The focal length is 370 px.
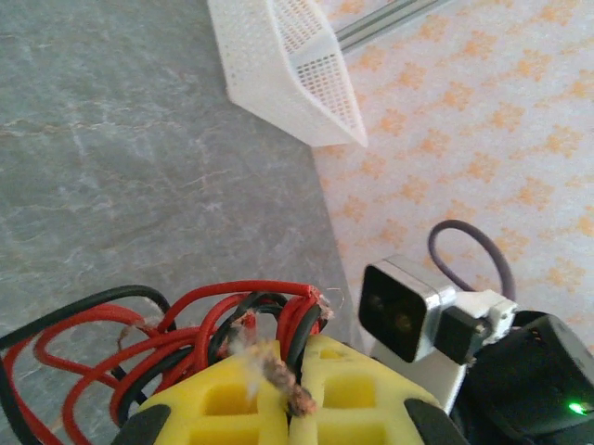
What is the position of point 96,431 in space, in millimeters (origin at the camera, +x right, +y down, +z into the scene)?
(-117, 124, 215)

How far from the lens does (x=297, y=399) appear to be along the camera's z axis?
0.208ft

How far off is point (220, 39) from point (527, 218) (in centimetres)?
56.3

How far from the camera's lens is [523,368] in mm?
206

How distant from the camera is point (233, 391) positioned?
7.2 centimetres

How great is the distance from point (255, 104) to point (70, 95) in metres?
0.254

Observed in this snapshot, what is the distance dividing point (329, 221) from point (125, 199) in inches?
18.08

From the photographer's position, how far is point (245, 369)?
7.5 centimetres

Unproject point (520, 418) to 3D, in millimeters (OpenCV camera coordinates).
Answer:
(130, 112, 207)

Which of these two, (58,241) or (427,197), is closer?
(58,241)

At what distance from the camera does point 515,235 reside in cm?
62.2

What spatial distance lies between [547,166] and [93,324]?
0.686 metres

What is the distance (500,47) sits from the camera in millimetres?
639

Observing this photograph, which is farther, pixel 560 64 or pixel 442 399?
pixel 560 64

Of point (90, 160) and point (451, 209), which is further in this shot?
point (451, 209)

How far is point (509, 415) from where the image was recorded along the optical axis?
20.9 cm

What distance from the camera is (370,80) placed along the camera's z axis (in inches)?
29.16

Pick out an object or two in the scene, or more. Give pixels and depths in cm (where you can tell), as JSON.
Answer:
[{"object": "white basket", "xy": [288, 65], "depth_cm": 40.2}, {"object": "cables", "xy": [186, 320]}]
